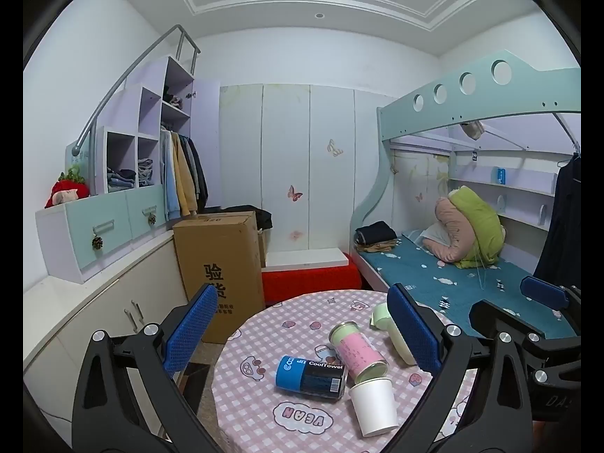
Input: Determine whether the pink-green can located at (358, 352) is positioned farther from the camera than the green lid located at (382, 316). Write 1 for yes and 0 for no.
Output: 0
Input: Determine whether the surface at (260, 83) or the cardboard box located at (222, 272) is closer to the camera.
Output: cardboard box located at (222, 272)
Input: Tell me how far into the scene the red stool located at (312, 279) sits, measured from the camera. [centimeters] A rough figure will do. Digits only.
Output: 154
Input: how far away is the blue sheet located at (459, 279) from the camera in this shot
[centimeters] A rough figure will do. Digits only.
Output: 109
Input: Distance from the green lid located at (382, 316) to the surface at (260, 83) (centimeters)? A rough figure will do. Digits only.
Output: 188
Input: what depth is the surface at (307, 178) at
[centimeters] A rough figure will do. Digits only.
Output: 176
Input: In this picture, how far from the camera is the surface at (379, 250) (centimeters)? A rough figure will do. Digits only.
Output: 165
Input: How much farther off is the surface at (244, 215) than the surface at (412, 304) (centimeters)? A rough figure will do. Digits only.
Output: 114
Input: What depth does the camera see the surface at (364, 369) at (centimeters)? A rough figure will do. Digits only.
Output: 28
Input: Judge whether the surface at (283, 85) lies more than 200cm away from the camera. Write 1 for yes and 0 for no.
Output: 0
